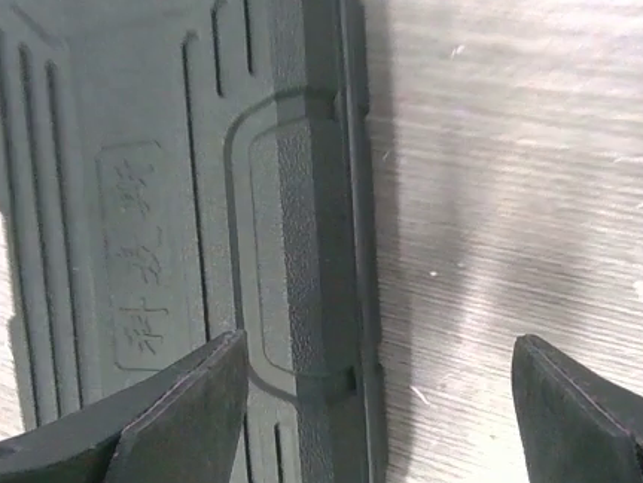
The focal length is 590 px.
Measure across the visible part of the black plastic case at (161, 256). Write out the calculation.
Real span ≈ 14.4 cm
Endpoints: (11, 265), (374, 245)
Span in the image = √((374 − 11)² + (265 − 245)²) = 364 px
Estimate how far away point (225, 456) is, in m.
0.131
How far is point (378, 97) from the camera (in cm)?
23.6
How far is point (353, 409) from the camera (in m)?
0.207
